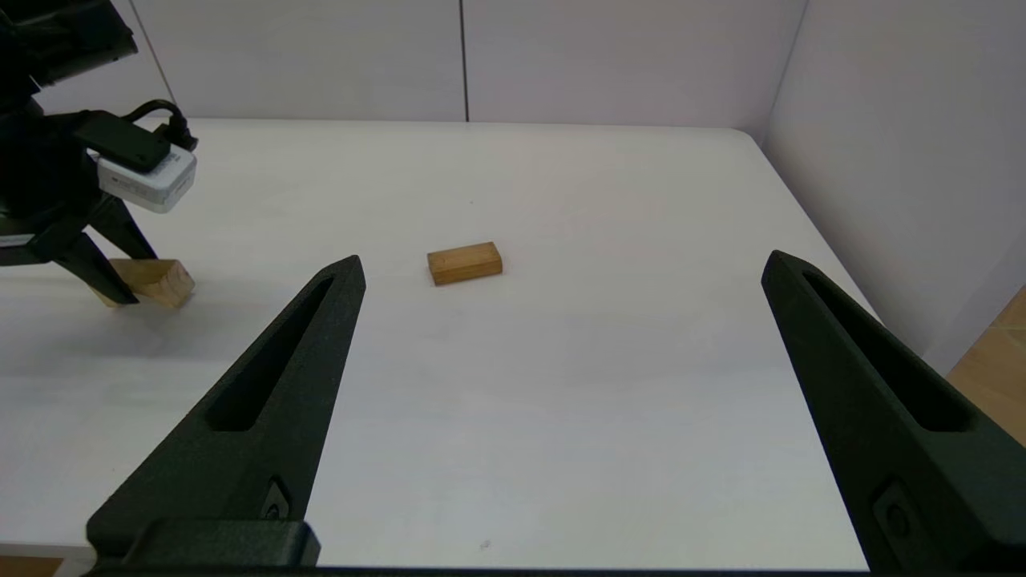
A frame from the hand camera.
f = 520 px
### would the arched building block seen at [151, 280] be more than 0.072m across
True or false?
False.

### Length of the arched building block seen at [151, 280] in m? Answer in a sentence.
The longest side of the arched building block seen at [151, 280] is approximately 0.052m.

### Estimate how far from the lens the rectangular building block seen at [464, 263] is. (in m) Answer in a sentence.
Measured from the camera, the rectangular building block seen at [464, 263] is 0.446m away.

